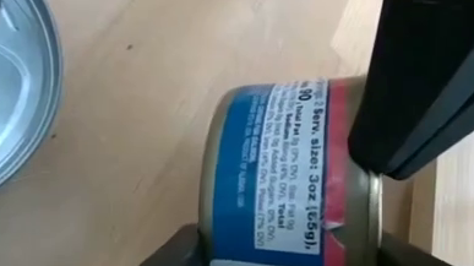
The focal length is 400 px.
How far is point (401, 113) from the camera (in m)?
0.084
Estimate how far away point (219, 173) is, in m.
0.099
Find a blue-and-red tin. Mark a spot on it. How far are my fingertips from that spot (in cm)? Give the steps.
Where the fingertips would meet: pixel (282, 247), depth ≈ 10.9 cm
Blue-and-red tin: pixel (282, 209), depth ≈ 9.2 cm
Forward = object depth − fingertip depth = 9.2 − 10.9 = -1.7 cm
Right of the fingertips ≈ -0.2 cm
Down from the fingertips ≈ -1.2 cm
Distance = √(forward² + right² + down²) = √((-1.7)² + (-0.2)² + (-1.2)²) = 2.1 cm
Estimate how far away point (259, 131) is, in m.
0.100
